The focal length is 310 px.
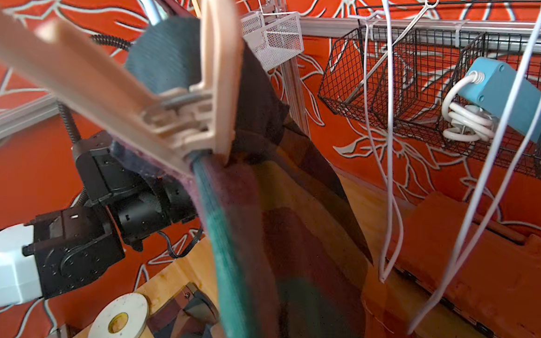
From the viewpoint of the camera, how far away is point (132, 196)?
36.8 cm

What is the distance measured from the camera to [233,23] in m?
0.065

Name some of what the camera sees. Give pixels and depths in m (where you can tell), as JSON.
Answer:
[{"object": "pale pink clothespin", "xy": [182, 100]}, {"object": "orange case", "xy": [497, 278], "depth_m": 0.507}]

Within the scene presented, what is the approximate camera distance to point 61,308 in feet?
2.364

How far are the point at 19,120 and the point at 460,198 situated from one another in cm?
84.4

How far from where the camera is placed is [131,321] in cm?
68.5

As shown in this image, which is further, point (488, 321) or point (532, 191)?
point (532, 191)

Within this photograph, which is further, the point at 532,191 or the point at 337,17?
the point at 337,17

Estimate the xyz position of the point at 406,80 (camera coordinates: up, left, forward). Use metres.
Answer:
(0.160, -0.264, 0.583)

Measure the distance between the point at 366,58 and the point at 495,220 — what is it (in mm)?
391

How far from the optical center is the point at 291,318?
3.05 inches

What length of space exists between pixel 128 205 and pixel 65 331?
1.732ft

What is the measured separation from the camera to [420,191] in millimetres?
727

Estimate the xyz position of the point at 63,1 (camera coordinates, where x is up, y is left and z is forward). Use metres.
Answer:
(0.274, 0.359, 0.535)

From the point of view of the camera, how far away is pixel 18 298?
0.326 m

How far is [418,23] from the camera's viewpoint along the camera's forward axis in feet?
1.661

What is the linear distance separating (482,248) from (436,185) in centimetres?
16.2

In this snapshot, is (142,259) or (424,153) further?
(142,259)
